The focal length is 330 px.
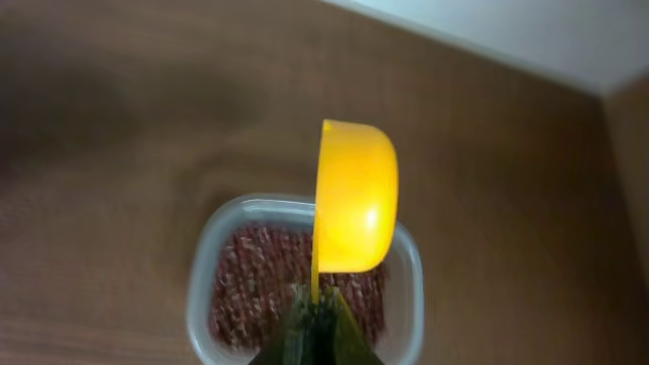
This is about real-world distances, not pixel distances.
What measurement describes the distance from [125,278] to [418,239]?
0.875ft

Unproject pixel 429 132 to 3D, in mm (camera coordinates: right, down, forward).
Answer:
(128, -59, 390)

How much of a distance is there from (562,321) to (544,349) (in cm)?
4.2

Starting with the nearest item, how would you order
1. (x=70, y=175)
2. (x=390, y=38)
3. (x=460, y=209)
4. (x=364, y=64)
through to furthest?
1. (x=70, y=175)
2. (x=460, y=209)
3. (x=364, y=64)
4. (x=390, y=38)

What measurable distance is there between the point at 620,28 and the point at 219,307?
554mm

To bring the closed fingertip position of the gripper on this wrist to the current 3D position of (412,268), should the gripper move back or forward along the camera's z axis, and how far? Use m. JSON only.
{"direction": "forward", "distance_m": 0.152}

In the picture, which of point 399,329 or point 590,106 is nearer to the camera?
point 399,329

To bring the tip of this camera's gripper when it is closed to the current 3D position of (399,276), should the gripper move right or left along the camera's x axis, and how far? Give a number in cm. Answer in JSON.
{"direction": "right", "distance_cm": 6.1}

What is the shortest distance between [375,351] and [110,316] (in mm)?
200

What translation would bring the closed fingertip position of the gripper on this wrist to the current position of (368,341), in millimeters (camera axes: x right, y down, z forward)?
(36, 86, 155)

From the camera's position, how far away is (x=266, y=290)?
238mm

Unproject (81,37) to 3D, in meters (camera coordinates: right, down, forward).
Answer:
(-0.224, -0.135, 0.304)

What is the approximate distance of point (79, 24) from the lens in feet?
1.008

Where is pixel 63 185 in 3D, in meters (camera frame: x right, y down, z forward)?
(-0.207, 0.002, 0.262)

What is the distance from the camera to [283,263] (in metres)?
0.248

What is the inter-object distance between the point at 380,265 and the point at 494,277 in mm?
162

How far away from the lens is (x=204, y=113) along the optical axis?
1.036ft

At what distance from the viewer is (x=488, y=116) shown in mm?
428

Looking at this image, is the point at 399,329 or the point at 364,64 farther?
the point at 364,64

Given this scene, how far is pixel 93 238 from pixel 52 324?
0.063 m

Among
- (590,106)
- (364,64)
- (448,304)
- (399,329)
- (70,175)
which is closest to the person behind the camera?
(399,329)

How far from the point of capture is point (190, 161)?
0.297 metres

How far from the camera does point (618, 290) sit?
15.66 inches

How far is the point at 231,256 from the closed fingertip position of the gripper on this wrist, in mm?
156

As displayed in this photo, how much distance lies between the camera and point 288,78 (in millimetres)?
356

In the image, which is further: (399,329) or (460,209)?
(460,209)

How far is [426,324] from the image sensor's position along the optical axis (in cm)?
31.2
